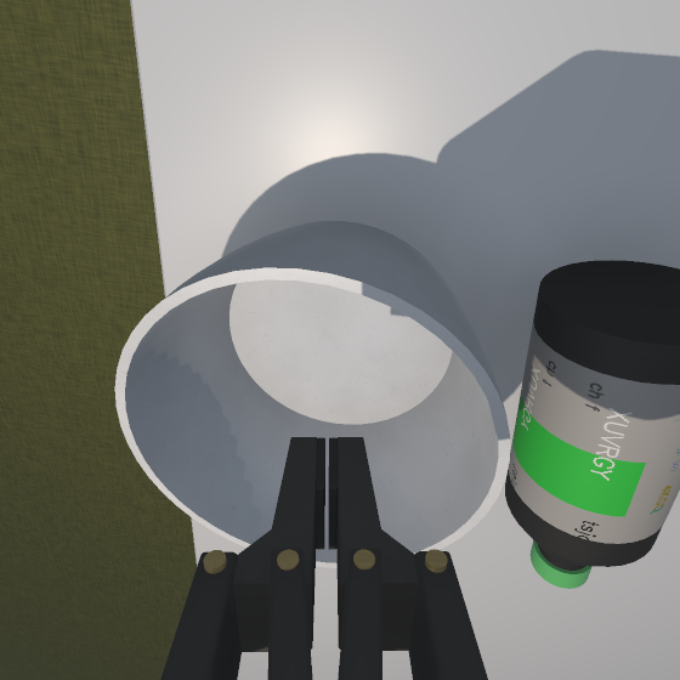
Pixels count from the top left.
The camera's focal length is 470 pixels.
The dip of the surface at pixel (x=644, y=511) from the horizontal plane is 17°.
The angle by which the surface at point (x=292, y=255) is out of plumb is 3°.
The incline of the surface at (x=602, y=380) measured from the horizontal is 28°.
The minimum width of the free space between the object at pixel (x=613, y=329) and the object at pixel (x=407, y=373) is 2 centimeters.
